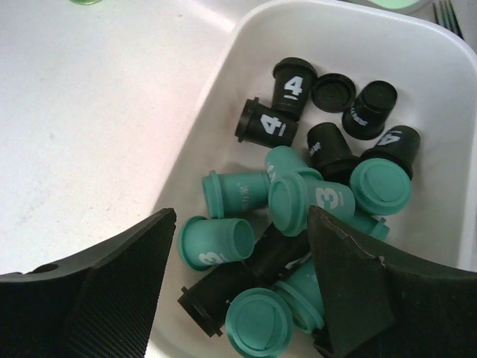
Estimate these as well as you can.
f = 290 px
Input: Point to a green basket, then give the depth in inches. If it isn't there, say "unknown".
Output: unknown
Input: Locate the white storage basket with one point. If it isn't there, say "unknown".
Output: 440,82
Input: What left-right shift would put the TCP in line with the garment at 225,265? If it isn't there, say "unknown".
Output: unknown
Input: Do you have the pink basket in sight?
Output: nope
